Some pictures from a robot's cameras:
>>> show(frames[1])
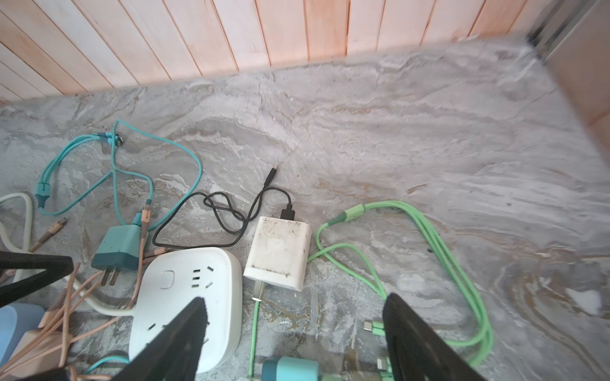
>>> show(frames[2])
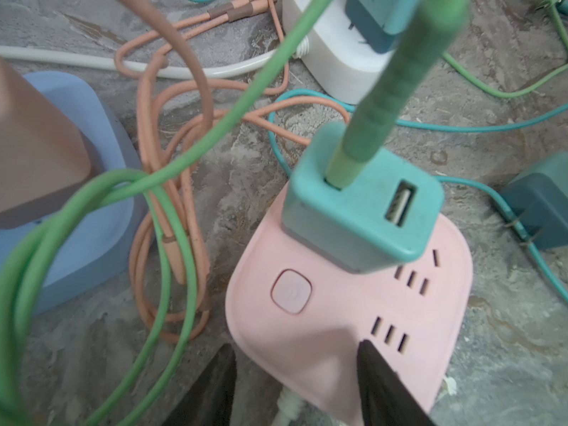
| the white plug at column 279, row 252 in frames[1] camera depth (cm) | 19.9 |
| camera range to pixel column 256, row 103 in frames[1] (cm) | 33.8 |
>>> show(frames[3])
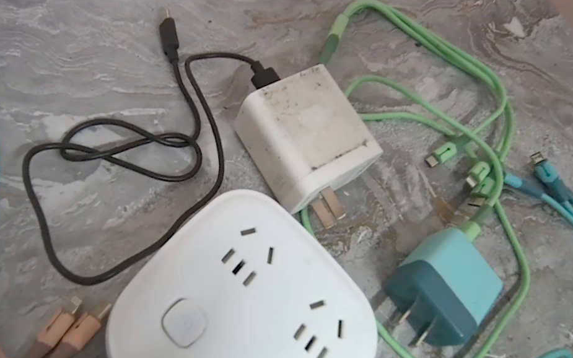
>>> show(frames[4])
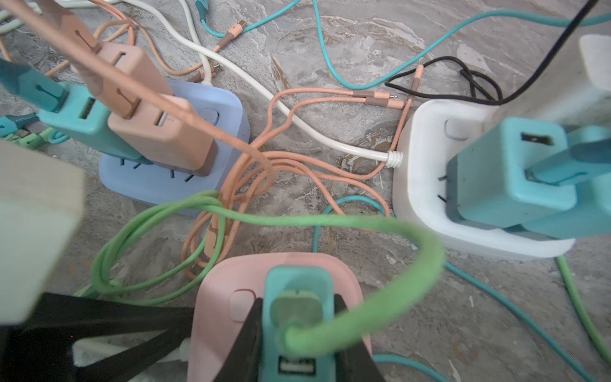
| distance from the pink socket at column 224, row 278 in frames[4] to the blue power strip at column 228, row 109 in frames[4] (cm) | 11.5 |
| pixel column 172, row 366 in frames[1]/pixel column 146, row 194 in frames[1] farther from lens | pixel column 146, row 194 in frames[1] |
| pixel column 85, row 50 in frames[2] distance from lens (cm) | 16.5 |
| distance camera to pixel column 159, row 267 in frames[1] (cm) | 21.9 |
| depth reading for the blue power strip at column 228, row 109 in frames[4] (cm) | 16.8 |
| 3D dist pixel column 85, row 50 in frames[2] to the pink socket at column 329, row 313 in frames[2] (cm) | 21.3 |
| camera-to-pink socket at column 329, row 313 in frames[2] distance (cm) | 9.5 |
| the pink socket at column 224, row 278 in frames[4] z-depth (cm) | 12.3 |
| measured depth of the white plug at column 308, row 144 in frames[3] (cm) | 20.9 |
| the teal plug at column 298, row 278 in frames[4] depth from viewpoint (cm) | 7.8 |
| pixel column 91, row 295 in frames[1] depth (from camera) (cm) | 25.1 |
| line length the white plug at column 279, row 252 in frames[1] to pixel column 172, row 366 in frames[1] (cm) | 13.3 |
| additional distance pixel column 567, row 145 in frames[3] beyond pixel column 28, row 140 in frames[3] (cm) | 17.1 |
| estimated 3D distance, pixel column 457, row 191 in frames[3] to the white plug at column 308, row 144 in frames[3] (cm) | 12.8 |
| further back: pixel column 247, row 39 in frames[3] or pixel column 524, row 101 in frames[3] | pixel column 524, row 101 in frames[3] |
